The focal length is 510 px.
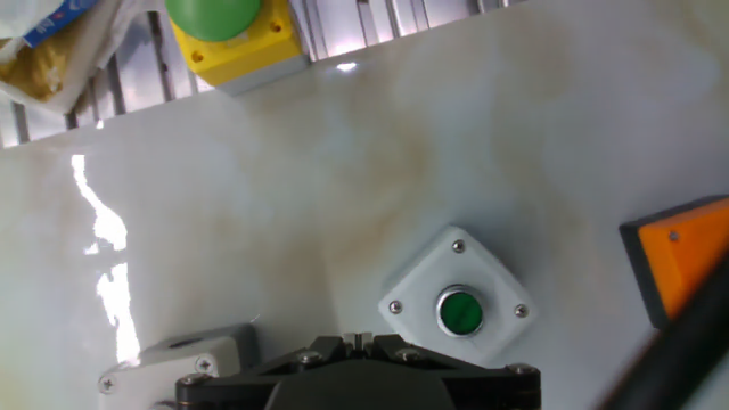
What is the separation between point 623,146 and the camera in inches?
14.79

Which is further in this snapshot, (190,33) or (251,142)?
(251,142)

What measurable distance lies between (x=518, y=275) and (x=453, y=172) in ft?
0.291

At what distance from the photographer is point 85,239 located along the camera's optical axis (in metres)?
0.395

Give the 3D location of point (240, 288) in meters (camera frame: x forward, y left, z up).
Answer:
(0.388, 0.096, -0.067)

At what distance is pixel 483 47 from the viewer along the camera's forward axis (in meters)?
0.383

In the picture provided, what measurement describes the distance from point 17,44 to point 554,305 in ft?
1.388

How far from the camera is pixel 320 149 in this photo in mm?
387

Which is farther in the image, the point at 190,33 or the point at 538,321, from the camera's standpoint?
the point at 538,321

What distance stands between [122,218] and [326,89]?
0.184 metres

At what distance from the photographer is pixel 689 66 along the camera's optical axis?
0.375 m

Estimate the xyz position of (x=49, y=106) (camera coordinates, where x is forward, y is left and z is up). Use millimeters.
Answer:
(380, 234, 69)

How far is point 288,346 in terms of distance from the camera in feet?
1.262

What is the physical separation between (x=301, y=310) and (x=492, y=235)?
0.153m

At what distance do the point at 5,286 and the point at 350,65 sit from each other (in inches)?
12.43

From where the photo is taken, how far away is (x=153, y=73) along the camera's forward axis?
0.398 meters

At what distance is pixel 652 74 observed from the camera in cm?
37.6

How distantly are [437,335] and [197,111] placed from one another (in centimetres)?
24.2

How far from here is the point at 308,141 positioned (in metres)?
0.388

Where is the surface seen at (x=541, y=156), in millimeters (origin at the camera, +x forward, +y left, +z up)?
(379, -128, 32)
